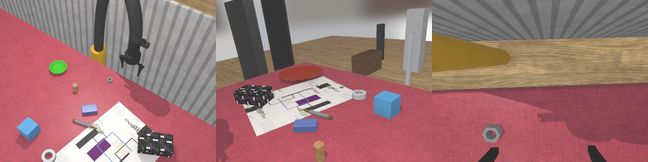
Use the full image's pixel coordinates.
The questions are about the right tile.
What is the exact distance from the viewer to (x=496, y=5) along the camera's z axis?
317 mm

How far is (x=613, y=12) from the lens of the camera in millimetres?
349

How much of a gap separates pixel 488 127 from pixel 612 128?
0.210 m

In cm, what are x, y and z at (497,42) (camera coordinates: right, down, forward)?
(-23.6, -21.6, 82.3)

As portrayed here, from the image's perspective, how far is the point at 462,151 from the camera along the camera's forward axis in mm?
245

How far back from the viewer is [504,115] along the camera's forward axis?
0.755ft

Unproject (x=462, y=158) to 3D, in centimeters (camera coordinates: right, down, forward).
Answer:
(-13.7, 14.0, 24.8)

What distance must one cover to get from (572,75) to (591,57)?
0.519 feet

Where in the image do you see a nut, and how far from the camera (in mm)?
(489, 135), 231 mm

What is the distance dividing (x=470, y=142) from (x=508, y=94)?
11.3cm

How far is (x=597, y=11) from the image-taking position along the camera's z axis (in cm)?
34.5

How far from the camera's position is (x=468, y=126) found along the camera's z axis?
23.8cm

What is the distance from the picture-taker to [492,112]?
231 millimetres

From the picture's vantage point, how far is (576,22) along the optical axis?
45.2cm
